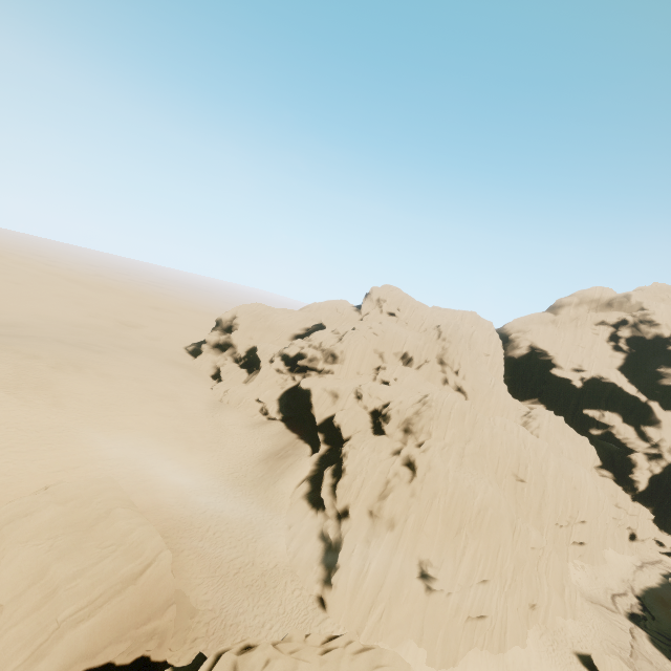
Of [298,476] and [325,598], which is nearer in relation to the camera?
[325,598]

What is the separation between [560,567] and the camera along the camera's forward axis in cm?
3478

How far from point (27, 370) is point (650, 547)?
273 feet

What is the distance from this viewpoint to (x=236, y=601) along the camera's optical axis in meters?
21.7

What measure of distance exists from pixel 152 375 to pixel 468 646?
47.5 m

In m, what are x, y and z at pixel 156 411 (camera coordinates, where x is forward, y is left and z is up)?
(38.34, 20.43, -8.69)

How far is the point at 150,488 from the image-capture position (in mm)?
27156

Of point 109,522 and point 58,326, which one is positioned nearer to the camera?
point 109,522

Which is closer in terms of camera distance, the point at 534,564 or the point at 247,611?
the point at 247,611

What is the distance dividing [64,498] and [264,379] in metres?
38.7

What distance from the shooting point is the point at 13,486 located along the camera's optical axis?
21.3m

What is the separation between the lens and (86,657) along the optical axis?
14.1 metres

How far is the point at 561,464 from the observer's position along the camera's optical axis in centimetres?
4509

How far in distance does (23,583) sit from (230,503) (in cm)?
1624

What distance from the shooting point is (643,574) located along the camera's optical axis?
1702 inches

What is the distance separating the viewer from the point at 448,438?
111 feet

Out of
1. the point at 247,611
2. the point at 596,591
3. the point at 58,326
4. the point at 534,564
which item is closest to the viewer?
the point at 247,611

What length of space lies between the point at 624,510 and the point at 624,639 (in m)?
25.1

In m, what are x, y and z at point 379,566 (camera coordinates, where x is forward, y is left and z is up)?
(23.52, -3.05, -16.20)

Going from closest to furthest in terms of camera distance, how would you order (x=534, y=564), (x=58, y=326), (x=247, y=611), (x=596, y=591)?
(x=247, y=611), (x=534, y=564), (x=596, y=591), (x=58, y=326)

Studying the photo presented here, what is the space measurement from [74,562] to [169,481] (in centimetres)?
1347

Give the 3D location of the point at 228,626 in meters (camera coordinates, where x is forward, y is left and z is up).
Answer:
(20.14, 6.45, -17.47)

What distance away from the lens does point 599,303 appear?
6950 centimetres
